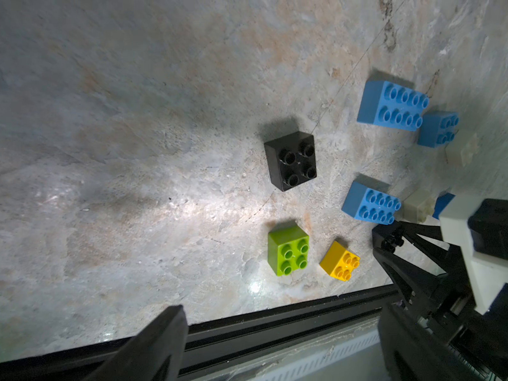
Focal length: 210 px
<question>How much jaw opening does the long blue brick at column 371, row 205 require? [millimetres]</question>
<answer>Roughly 30 millimetres.</answer>
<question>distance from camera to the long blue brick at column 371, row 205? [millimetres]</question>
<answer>That's 217 millimetres.</answer>
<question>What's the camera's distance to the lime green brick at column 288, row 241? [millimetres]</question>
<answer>Looks like 179 millimetres.</answer>
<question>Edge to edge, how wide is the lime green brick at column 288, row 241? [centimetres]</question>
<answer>Looks like 4 centimetres.</answer>
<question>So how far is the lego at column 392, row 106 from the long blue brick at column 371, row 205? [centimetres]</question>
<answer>9 centimetres or so.</answer>
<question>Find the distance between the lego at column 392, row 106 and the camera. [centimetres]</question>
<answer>Roughly 18 centimetres from the viewpoint.</answer>
